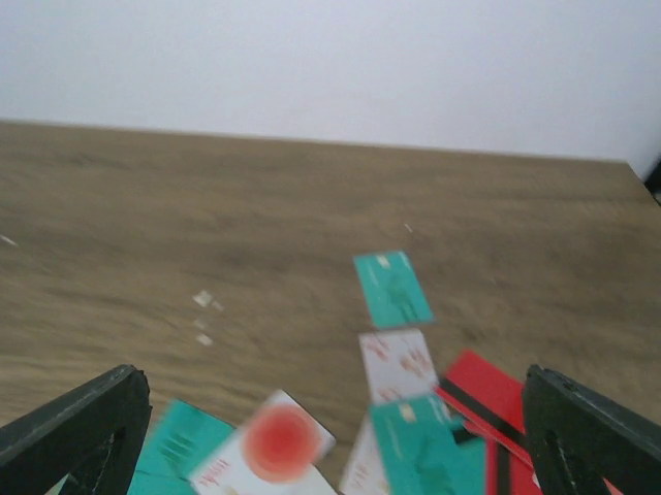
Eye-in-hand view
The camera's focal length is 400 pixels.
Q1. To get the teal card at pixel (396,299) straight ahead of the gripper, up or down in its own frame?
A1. Down.

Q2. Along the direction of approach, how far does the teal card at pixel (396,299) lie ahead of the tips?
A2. 25 cm.

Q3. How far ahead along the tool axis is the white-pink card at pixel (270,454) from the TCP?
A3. 12 cm.

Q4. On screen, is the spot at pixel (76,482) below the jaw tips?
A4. Yes.

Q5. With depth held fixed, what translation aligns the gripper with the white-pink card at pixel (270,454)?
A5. Left by 4 cm / down by 18 cm.

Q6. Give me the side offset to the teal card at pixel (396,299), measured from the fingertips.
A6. Right by 6 cm.

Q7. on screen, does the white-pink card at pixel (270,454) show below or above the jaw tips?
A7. Below.

